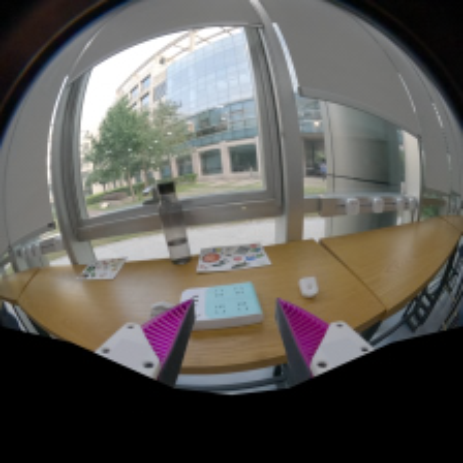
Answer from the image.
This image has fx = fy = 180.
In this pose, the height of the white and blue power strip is 32 millimeters.
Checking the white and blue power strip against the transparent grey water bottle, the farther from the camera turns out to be the transparent grey water bottle.
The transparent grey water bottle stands 238 millimeters high.
